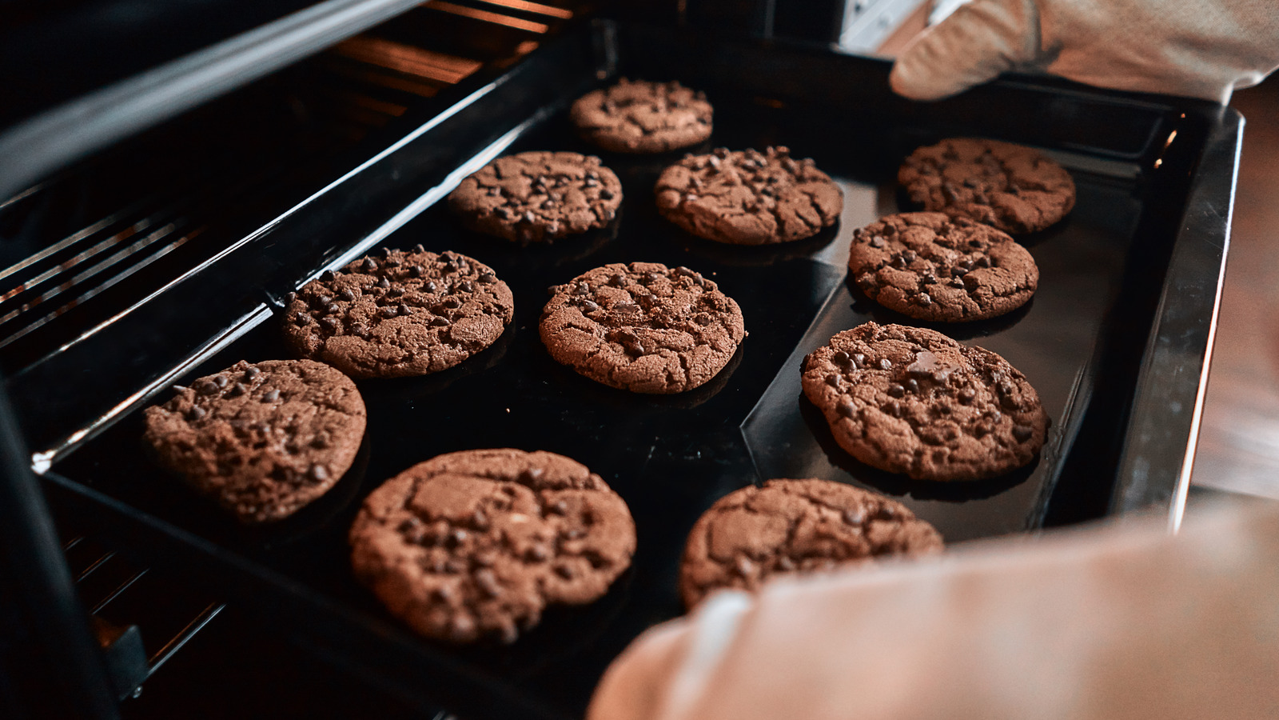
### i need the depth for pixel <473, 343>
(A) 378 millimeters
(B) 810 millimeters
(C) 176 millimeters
A

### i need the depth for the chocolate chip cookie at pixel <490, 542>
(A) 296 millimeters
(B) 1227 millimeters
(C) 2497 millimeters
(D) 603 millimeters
A

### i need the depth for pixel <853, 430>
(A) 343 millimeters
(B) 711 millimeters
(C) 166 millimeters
A

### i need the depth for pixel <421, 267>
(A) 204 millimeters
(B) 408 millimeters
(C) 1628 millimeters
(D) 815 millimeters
B

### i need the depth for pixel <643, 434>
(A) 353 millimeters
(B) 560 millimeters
A

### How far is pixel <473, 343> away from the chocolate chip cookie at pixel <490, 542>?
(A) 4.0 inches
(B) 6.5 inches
A

